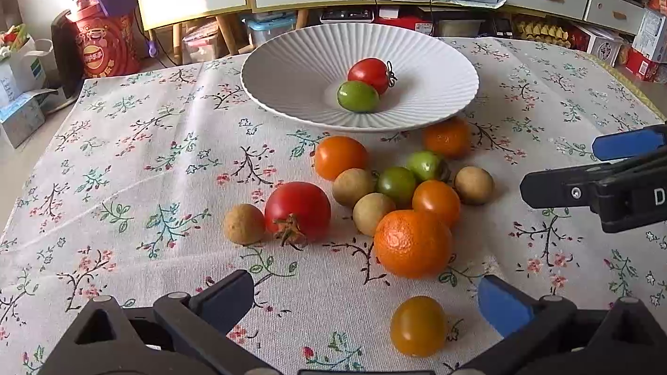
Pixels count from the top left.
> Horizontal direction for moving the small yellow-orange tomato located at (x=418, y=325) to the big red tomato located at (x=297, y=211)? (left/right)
left
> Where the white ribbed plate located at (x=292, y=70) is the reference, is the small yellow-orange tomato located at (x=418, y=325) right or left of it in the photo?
right
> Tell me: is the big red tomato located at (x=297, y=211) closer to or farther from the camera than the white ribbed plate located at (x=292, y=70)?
closer
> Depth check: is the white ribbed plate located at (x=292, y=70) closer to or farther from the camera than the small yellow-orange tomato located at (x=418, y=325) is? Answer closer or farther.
farther
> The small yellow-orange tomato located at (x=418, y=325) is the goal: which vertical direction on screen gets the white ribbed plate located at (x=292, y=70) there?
down
